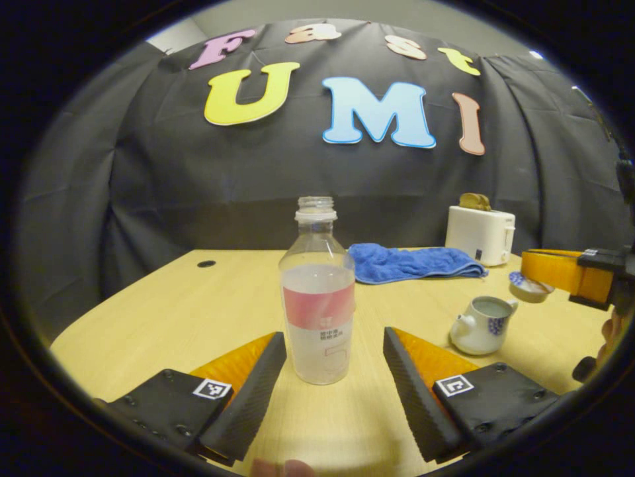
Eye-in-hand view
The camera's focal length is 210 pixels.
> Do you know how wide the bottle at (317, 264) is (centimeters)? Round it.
6
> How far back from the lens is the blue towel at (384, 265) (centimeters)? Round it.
49
